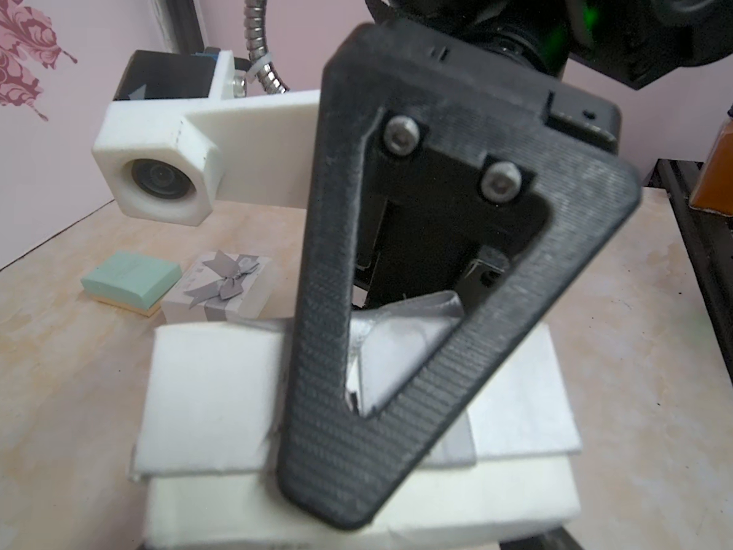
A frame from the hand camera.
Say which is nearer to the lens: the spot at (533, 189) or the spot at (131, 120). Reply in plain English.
The spot at (533, 189) is closer to the camera.
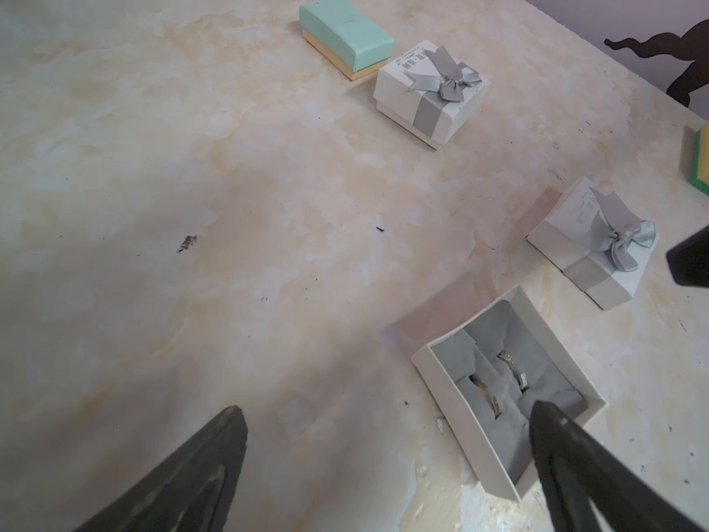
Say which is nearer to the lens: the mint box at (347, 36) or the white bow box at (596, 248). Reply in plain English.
The white bow box is closer to the camera.
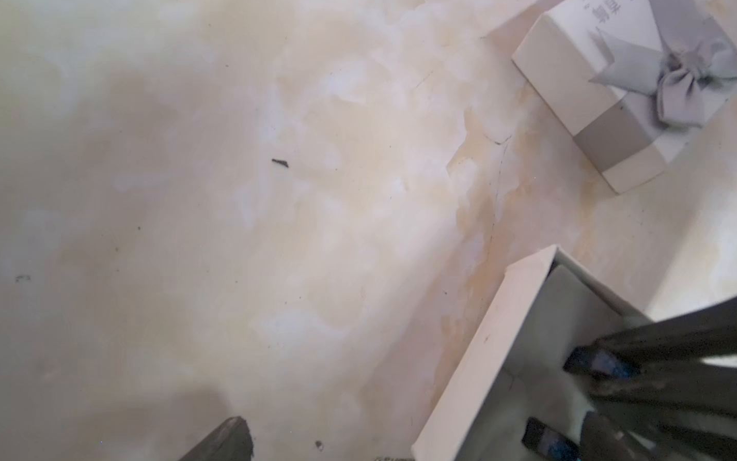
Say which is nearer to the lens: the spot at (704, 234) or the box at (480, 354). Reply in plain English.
The box at (480, 354) is closer to the camera.
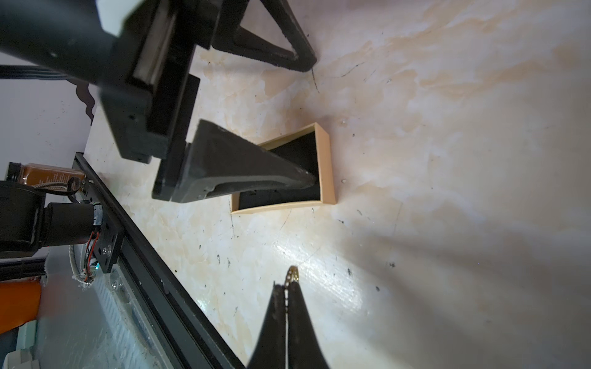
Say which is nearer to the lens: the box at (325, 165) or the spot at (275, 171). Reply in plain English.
The spot at (275, 171) is closer to the camera.
